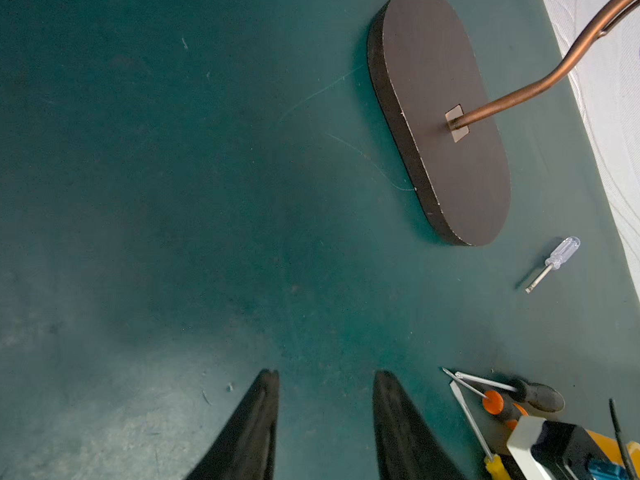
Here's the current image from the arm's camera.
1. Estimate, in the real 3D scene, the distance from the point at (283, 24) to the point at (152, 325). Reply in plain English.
I get 191 millimetres.
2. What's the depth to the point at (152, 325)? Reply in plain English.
I'd say 145 millimetres.
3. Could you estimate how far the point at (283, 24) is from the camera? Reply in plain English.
I'd estimate 184 millimetres.
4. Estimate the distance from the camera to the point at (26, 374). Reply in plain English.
Looks like 123 millimetres.
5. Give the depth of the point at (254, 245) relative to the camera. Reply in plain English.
Roughly 171 millimetres.
